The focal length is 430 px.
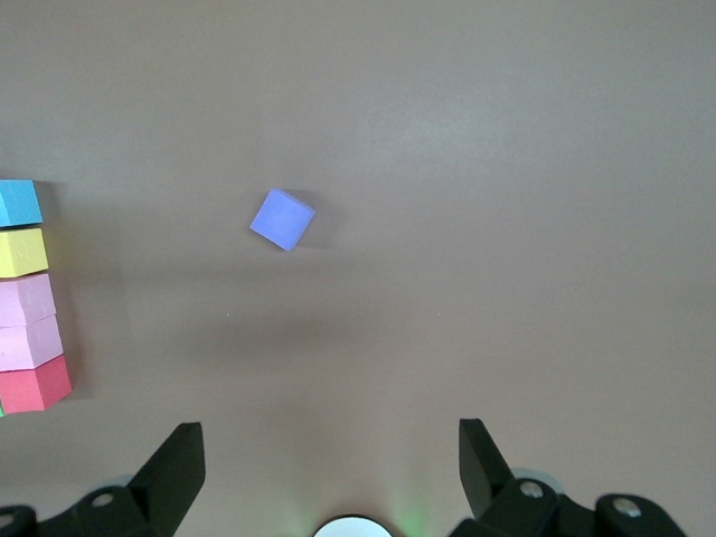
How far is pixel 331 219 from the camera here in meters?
0.616

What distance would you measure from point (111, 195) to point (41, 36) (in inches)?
8.71

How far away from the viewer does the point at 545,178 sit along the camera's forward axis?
0.600 meters

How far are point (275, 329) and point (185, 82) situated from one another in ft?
1.205

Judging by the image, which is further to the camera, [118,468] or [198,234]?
[118,468]

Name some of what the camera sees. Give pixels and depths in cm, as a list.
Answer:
- lone purple block (281, 218): 55.7 cm

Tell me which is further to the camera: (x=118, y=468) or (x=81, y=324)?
(x=118, y=468)

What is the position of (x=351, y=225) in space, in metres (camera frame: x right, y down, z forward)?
(-0.013, -0.064, 0.617)

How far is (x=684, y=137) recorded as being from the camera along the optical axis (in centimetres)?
58.6

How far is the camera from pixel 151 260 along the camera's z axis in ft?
2.068

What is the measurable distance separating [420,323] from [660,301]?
35.5 centimetres

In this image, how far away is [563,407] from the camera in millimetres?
665

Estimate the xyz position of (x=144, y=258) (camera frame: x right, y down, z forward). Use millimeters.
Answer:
(-315, -17, 630)

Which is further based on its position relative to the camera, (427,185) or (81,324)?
(81,324)

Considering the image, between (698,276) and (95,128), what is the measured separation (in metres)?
0.884

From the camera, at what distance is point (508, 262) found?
24.54 inches

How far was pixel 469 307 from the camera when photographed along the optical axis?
63.7 cm

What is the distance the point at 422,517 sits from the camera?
0.707m
